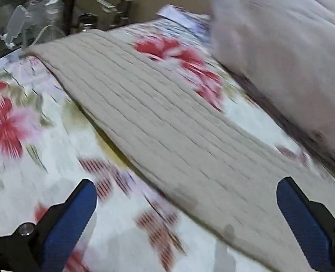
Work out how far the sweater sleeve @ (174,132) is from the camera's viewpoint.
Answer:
around 19.1 centimetres
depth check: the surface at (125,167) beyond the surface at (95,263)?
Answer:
yes
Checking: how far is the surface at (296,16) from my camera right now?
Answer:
around 17.3 centimetres
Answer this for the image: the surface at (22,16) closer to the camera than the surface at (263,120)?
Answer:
no
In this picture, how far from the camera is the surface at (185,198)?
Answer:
around 16.6 centimetres
